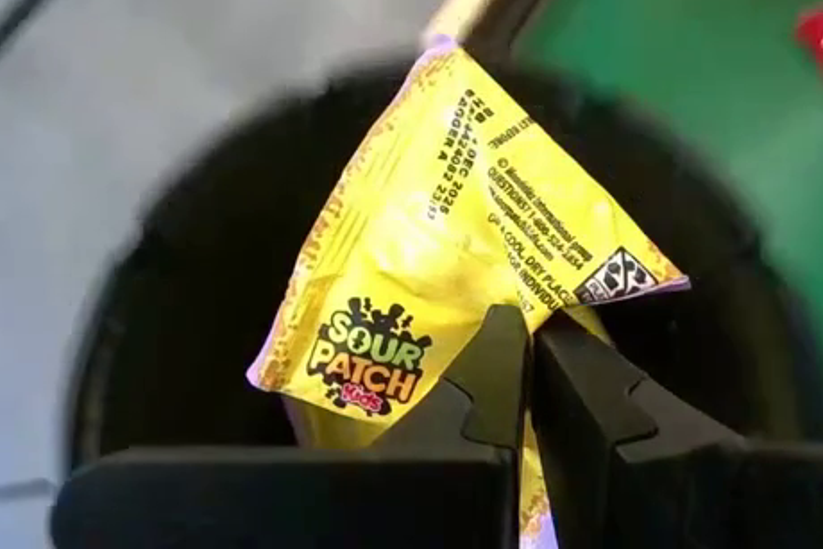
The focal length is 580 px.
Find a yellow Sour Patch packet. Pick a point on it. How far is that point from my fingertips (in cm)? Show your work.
Where the fingertips would meet: at (529, 333), depth ≈ 11.0 cm
Yellow Sour Patch packet: at (469, 224), depth ≈ 10.6 cm
Forward = object depth - fingertip depth = 10.6 - 11.0 = -0.4 cm
Right of the fingertips ≈ -1.1 cm
Down from the fingertips ≈ -2.0 cm
Straight-line distance = √(forward² + right² + down²) = √((-0.4)² + (-1.1)² + (-2.0)²) = 2.3 cm
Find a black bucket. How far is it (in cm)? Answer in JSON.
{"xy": [720, 337], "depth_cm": 16.2}
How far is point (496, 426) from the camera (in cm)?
6.2
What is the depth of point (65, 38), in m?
1.329
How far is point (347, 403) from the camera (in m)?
0.111
